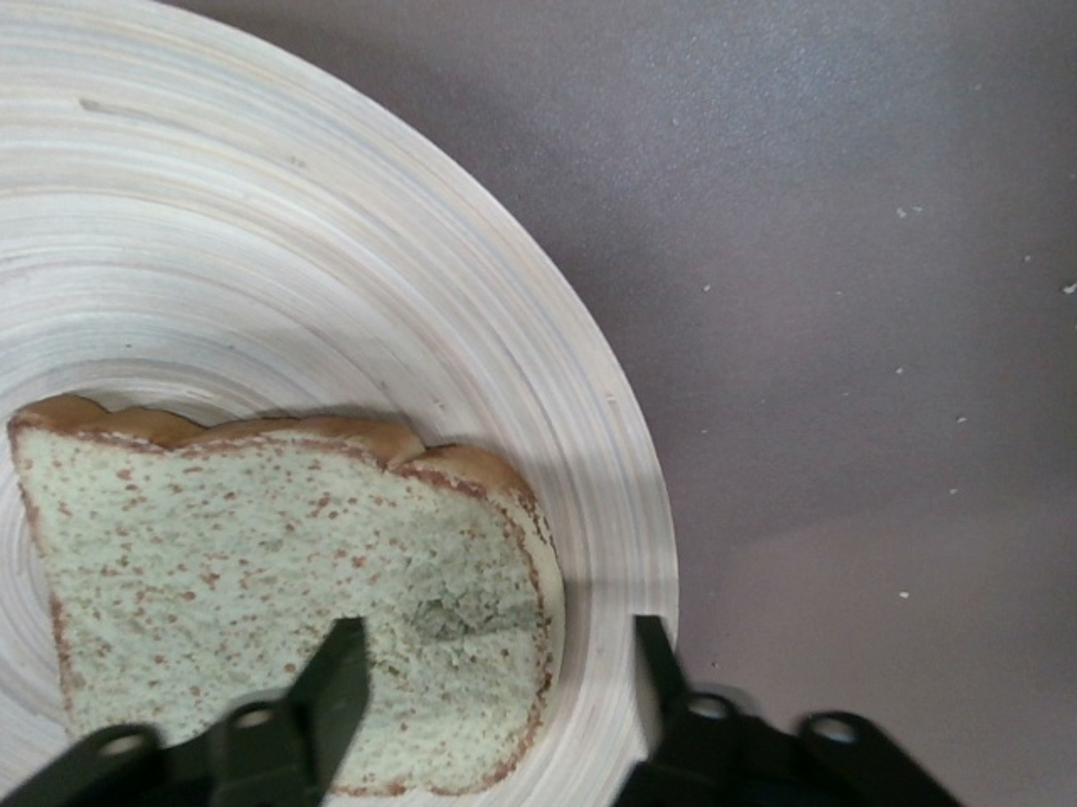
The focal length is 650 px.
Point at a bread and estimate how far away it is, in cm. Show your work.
Location: (204, 550)
Edge pixels: (48, 582), (562, 623)
Size in the image = sqrt((562 - 48)^2 + (623 - 582)^2) = 516 px
Real size: about 14.1 cm
Distance from the camera = focal length * real size / size in the image = 650 * 14.1 / 516 = 17.8 cm
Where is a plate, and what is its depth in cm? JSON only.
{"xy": [233, 242], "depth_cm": 15.9}
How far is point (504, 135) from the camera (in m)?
0.18
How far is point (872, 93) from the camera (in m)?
0.18
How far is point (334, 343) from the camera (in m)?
0.17
